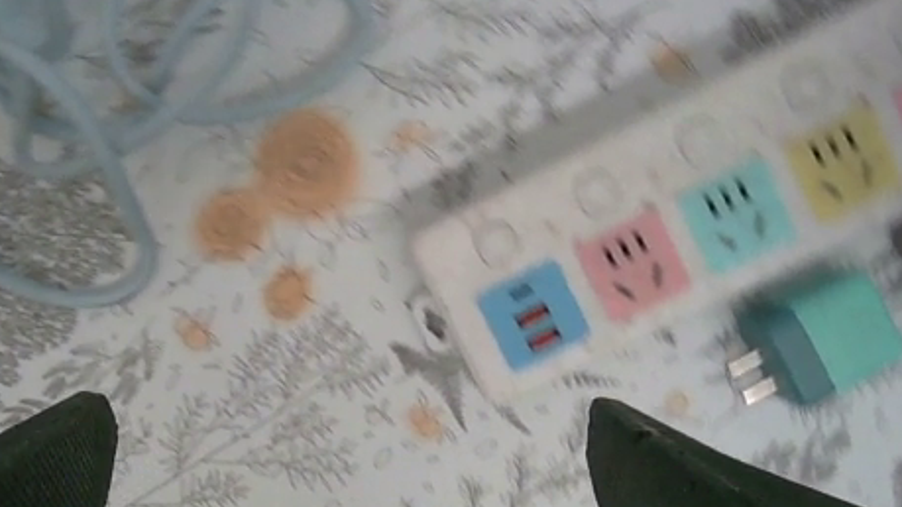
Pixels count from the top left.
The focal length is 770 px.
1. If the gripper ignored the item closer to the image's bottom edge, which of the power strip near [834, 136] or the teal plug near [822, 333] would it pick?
the power strip
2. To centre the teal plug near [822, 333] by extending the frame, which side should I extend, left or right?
right
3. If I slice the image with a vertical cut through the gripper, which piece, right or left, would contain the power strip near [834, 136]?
right
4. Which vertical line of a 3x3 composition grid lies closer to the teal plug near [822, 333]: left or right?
right
